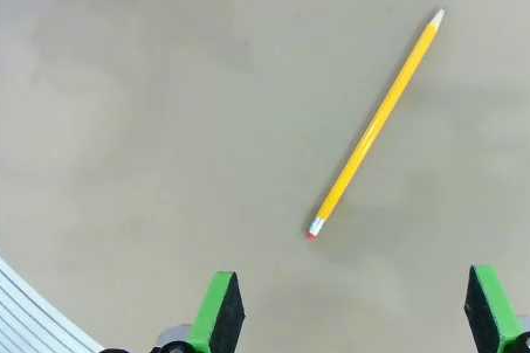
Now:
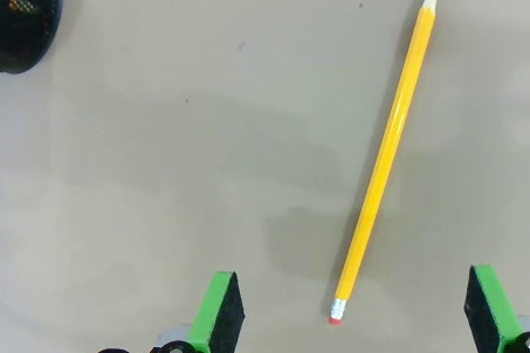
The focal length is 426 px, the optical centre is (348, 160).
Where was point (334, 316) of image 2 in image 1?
[311, 231]
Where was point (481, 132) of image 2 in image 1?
[449, 119]
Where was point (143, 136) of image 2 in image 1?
[204, 61]
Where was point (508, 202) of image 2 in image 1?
[458, 175]
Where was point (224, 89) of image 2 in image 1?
[277, 43]
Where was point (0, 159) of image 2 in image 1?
[65, 52]
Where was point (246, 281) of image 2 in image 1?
[250, 191]
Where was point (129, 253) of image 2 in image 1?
[160, 150]
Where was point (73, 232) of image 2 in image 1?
[114, 124]
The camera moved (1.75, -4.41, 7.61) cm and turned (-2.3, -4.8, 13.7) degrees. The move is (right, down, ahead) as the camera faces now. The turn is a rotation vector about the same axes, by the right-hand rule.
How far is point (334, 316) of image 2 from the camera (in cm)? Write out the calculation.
Match in image 1: (311, 231)
Lens distortion: too large to triangulate
Estimated depth ≈ 21.9 cm
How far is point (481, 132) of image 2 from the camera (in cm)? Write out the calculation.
Match in image 1: (449, 119)
Lens distortion: small
With the camera's turn undone = (449, 119) rotated by (2.3, 4.8, -13.7) degrees = (473, 73)
Shift in y = 73 - 132 = -59 px
Pixels from centre = 73 - 160 = -87 px
Depth = (focal length * move down - pixels from centre * move ahead) / shift = (426 * (-4.41) - (-87) * 7.61) / (-59) = (-1878.66 - (-662.07)) / (-59) = -1216.59 / (-59) = 20.6 cm
